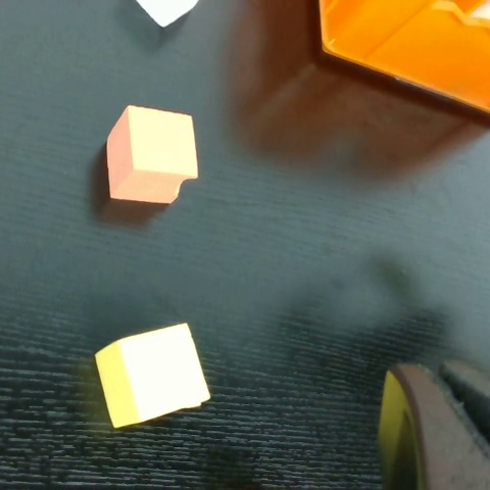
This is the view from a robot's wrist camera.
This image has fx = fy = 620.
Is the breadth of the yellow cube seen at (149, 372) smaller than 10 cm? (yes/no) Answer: Yes.
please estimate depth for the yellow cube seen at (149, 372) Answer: Relative to the camera, the yellow cube seen at (149, 372) sits at a depth of 28.2 cm.
